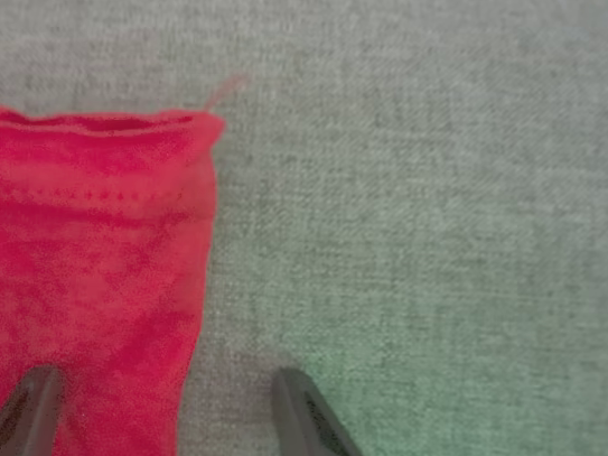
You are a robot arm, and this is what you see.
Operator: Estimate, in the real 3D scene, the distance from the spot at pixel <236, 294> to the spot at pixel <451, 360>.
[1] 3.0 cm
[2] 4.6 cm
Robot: [2] 4.6 cm
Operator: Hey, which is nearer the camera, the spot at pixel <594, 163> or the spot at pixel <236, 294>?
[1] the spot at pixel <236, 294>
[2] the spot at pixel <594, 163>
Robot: [1] the spot at pixel <236, 294>
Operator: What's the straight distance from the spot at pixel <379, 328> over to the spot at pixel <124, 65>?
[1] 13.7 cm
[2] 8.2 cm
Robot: [2] 8.2 cm
